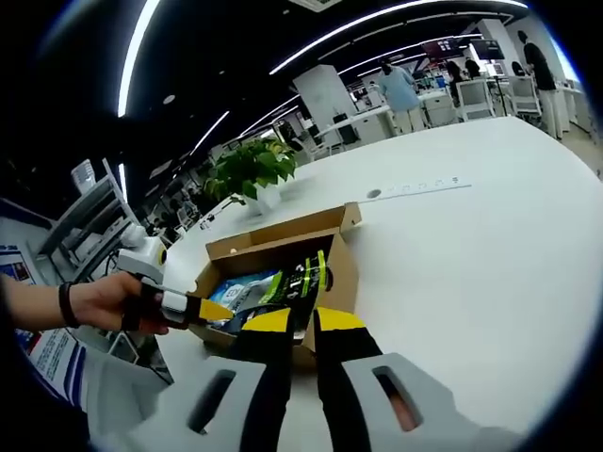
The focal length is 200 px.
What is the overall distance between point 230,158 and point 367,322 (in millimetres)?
627

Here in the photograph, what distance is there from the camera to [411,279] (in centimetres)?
22.9

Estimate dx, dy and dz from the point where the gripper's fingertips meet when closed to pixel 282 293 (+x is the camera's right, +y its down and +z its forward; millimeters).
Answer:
(-37, 35, 114)

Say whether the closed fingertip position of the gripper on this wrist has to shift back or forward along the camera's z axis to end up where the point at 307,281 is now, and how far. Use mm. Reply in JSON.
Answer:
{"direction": "forward", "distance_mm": 101}

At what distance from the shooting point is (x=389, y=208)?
389 millimetres

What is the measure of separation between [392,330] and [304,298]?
0.359 ft

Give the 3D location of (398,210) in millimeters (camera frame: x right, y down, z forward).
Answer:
(193, -25, 370)

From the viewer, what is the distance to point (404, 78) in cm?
168.7

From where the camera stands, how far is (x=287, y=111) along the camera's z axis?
5.419m

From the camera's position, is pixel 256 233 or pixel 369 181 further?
pixel 369 181

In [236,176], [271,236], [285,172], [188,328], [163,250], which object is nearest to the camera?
[163,250]

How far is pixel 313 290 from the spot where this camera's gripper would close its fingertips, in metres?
0.085

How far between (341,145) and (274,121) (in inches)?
97.08

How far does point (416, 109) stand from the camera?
1.945 meters

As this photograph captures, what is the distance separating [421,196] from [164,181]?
22.044ft

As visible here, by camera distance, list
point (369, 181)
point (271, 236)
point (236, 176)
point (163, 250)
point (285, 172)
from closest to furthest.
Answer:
1. point (163, 250)
2. point (271, 236)
3. point (369, 181)
4. point (236, 176)
5. point (285, 172)

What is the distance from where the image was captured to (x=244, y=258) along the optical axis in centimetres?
34.0

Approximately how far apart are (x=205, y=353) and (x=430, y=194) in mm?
543

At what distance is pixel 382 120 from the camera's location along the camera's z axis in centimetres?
266.8

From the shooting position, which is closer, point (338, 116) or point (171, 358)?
point (171, 358)

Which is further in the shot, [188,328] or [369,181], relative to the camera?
[369,181]

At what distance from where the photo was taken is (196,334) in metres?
0.288

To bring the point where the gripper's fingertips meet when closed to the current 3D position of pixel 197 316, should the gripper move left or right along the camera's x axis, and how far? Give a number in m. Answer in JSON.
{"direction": "left", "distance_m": 0.147}

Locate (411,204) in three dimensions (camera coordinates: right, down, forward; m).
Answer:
(0.220, -0.036, 0.360)

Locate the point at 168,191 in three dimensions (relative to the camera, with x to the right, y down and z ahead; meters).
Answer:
(-4.227, -0.977, 5.165)

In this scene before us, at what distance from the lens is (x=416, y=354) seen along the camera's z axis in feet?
0.476

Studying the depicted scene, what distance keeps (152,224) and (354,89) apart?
289.84 inches
